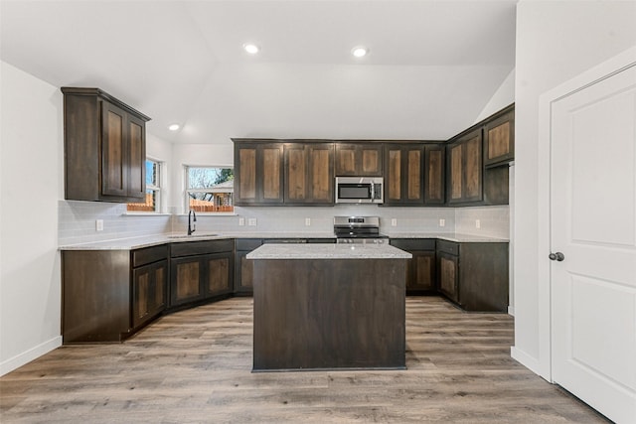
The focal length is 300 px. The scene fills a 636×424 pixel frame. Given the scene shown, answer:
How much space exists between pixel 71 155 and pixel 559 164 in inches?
164

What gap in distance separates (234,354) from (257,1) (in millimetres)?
3096

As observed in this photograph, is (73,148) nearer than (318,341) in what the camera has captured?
No

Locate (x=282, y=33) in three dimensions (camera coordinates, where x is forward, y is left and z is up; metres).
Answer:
(2.98, 0.35, 1.79)

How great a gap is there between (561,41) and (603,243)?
1445 millimetres

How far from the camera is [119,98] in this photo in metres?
3.25

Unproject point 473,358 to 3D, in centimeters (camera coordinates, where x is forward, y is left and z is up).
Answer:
(254, -132, -125)

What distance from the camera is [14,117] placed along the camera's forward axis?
7.91ft

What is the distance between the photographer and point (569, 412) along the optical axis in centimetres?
187

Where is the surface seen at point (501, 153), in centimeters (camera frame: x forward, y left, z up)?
(333, -204, 65)

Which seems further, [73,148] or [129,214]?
[129,214]

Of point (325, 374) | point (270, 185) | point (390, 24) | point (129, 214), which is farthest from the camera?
point (270, 185)

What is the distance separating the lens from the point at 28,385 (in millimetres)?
2162

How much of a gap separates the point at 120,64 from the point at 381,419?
3.65 metres

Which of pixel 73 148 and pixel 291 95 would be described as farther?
pixel 291 95

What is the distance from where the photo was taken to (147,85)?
3283mm

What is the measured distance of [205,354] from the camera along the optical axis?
2.62 m

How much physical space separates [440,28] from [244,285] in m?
3.95

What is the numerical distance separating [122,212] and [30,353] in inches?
66.3

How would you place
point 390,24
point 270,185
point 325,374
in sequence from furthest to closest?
point 270,185, point 390,24, point 325,374

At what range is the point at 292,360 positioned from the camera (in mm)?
2348

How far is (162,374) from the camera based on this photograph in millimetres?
2297

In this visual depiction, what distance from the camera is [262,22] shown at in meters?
2.84
